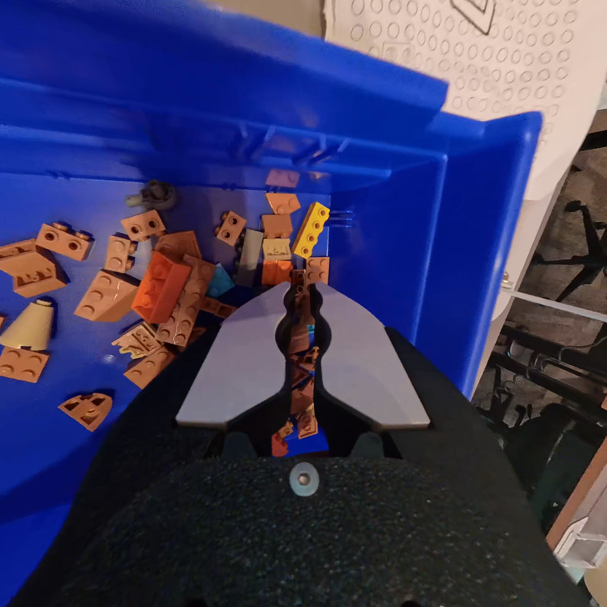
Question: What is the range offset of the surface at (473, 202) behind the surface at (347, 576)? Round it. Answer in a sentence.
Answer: The surface at (473, 202) is farther by 2 inches.

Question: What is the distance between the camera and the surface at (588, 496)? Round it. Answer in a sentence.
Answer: It's about 37 inches away.

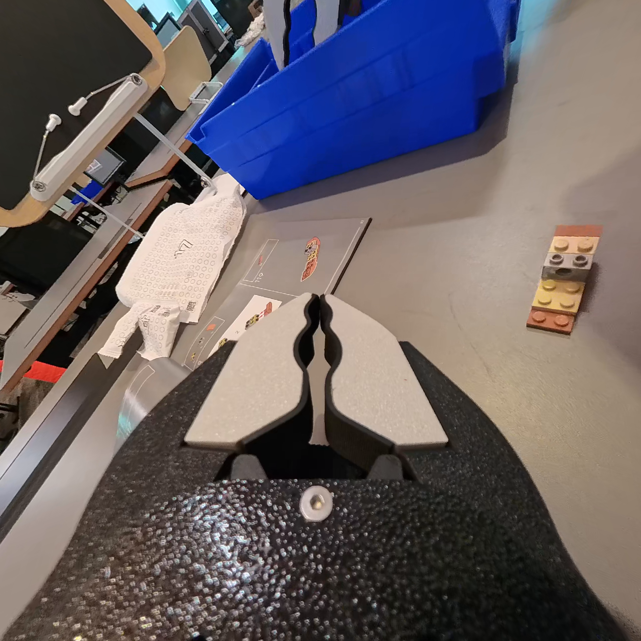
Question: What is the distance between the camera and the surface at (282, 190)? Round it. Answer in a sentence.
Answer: It's about 13 inches away.

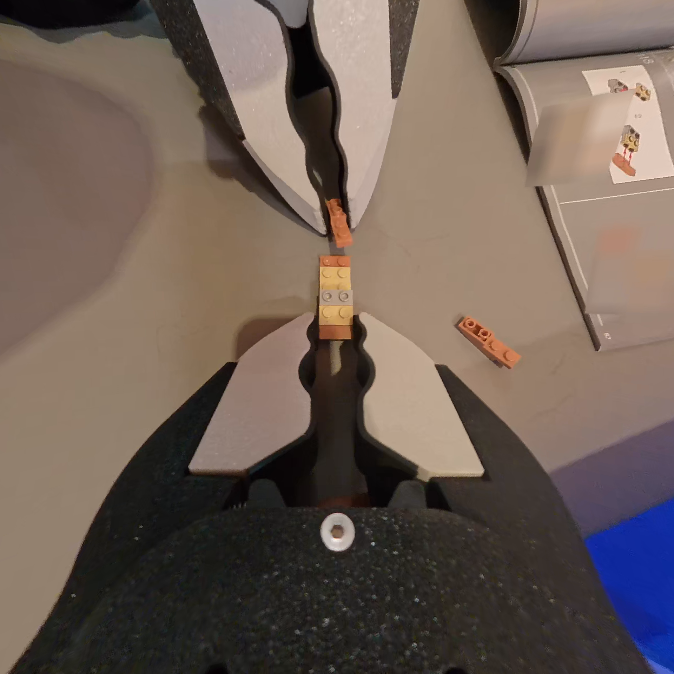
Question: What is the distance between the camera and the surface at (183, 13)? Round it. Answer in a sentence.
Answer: It's about 4 inches away.

